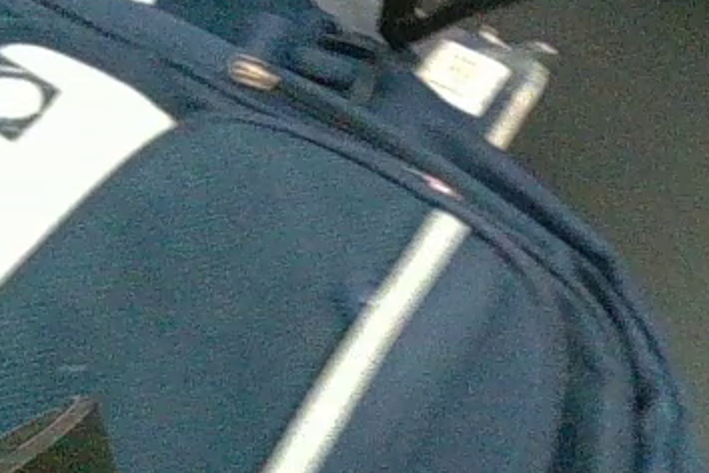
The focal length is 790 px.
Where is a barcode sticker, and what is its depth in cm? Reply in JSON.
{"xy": [465, 77], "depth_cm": 37.8}
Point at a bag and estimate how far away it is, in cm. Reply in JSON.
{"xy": [203, 213], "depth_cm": 24.5}
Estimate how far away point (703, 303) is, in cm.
33.1
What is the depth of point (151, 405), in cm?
20.6
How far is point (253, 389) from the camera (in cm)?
20.9
